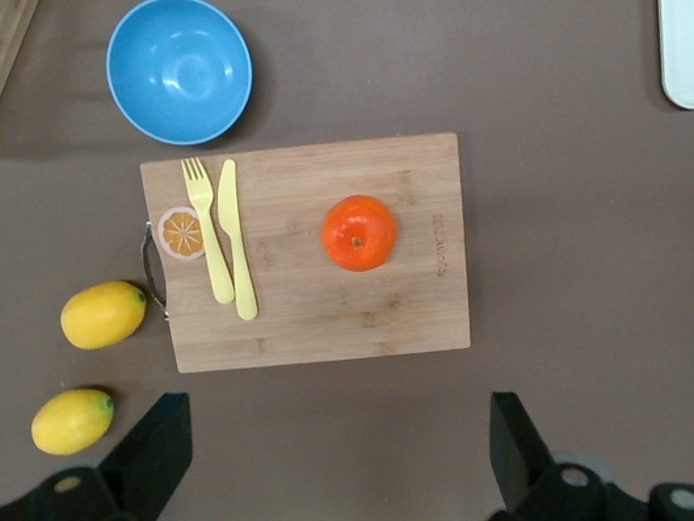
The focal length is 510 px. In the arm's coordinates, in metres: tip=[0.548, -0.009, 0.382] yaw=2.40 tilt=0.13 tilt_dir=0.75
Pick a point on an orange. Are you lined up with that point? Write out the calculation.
Orange: pixel (360, 231)
Spot straight below the gripper: (367, 194)
Gap right in the image ≈ -0.007 m
Gap up in the image ≈ -0.028 m
Image right, in the arm's axes = (cos(yaw), sin(yaw)) = (cos(2.40), sin(2.40)) = (-0.737, 0.675)
Image up, in the arm's axes = (-sin(yaw), cos(yaw)) = (-0.675, -0.737)
Move = gap right × image right + gap up × image up = -0.007 × (-0.737, 0.675) + (-0.028) × (-0.675, -0.737) = (0.024, 0.016) m
Goal = tip + move = (0.548, -0.009) + (0.024, 0.016) = (0.572, 0.007) m
Distance to move = √(0.024² + 0.016²) = 0.029 m
Lined up (within 0.02 m)? 0.029 ≥ 0.02, so no
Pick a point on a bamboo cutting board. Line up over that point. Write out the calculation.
Bamboo cutting board: pixel (324, 311)
Spot straight below the gripper: (367, 194)
Gap right in the image ≈ -0.050 m
Gap up in the image ≈ -0.132 m
Image right, in the arm's axes = (cos(yaw), sin(yaw)) = (cos(2.40), sin(2.40)) = (-0.737, 0.675)
Image up, in the arm's axes = (-sin(yaw), cos(yaw)) = (-0.675, -0.737)
Move = gap right × image right + gap up × image up = -0.050 × (-0.737, 0.675) + (-0.132) × (-0.675, -0.737) = (0.126, 0.064) m
Goal = tip + move = (0.548, -0.009) + (0.126, 0.064) = (0.674, 0.055) m
Distance to move = √(0.126² + 0.064²) = 0.141 m
Already lined up (within 0.02 m)? 0.141 ≥ 0.02, so no
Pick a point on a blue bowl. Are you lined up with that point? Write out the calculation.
Blue bowl: pixel (179, 58)
Spot straight below the gripper: (367, 194)
Gap right in the image ≈ -0.186 m
Gap up in the image ≈ 0.139 m
Image right, in the arm's axes = (cos(yaw), sin(yaw)) = (cos(2.40), sin(2.40)) = (-0.737, 0.675)
Image up, in the arm's axes = (-sin(yaw), cos(yaw)) = (-0.675, -0.737)
Move = gap right × image right + gap up × image up = -0.186 × (-0.737, 0.675) + 0.139 × (-0.675, -0.737) = (0.043, -0.228) m
Goal = tip + move = (0.548, -0.009) + (0.043, -0.228) = (0.591, -0.237) m
Distance to move = √(0.043² + (-0.228)²) = 0.232 m
Lined up (within 0.02 m)? 0.232 ≥ 0.02, so no
